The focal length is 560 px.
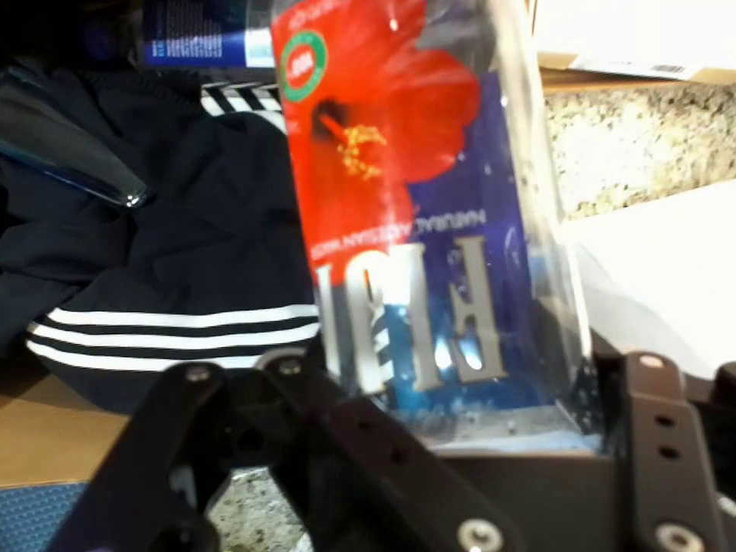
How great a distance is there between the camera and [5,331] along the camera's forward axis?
1.305 feet

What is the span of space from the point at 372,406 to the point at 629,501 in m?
0.042

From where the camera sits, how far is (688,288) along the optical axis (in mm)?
527

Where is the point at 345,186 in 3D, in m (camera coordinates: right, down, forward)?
(-0.005, -0.021, 0.133)

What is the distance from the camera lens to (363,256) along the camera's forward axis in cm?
13.2

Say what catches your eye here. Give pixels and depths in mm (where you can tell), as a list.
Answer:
- clear bottle (418, 192)
- dark striped garment (195, 215): 470 mm
- blue label (195, 34): 380 mm

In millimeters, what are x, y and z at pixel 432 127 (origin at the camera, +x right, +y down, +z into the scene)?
(14, -34, 128)

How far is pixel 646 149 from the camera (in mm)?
638

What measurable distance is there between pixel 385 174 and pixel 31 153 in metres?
0.401

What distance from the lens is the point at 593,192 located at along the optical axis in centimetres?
64.4

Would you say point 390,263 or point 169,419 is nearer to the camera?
point 169,419

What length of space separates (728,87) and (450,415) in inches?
26.45

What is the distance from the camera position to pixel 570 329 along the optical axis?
0.130 m

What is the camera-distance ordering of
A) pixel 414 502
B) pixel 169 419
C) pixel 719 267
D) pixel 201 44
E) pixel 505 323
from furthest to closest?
pixel 719 267 > pixel 201 44 > pixel 505 323 > pixel 169 419 > pixel 414 502

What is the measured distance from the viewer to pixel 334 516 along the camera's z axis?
98 mm

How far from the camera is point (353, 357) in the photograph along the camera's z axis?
0.431 ft

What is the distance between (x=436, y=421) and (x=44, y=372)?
19.15 inches

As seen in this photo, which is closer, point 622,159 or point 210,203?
point 210,203
